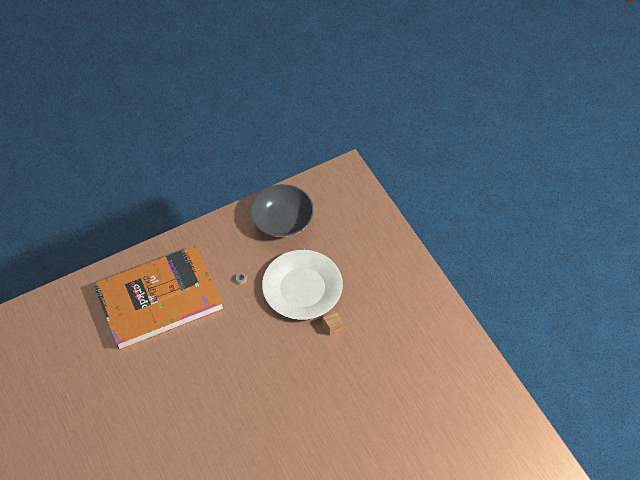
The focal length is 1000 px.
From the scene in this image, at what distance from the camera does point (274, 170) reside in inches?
113.59

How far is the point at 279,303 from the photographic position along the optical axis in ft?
6.340

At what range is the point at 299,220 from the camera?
6.705 feet

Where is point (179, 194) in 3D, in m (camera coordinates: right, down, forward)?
(-0.397, -0.129, 2.840)

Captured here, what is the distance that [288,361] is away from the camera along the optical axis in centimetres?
187.9

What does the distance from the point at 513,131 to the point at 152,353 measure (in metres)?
1.491

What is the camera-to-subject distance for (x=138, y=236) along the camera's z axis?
2.764 meters

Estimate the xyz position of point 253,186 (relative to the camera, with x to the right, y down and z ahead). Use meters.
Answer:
(-0.189, -0.152, 2.855)

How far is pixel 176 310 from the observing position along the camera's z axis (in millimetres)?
1911

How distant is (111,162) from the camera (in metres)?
2.900

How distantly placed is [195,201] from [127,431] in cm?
111.8

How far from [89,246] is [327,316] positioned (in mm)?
1072

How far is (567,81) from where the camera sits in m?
3.068

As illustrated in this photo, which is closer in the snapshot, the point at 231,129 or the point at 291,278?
the point at 291,278

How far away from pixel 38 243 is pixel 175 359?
1026 millimetres

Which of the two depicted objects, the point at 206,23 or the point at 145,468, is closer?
the point at 145,468

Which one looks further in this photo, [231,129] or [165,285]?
[231,129]
